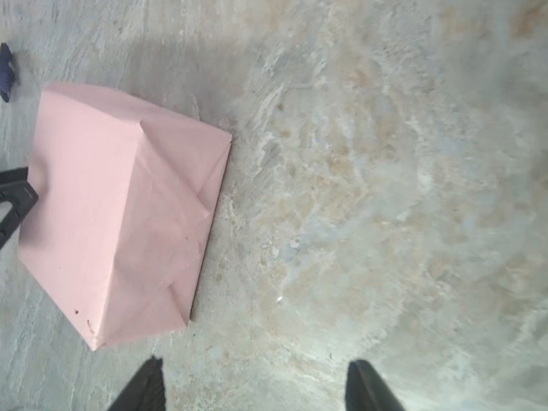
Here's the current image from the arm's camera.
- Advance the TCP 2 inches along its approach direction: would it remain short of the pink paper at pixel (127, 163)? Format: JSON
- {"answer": true}
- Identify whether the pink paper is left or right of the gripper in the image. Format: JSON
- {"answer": "left"}
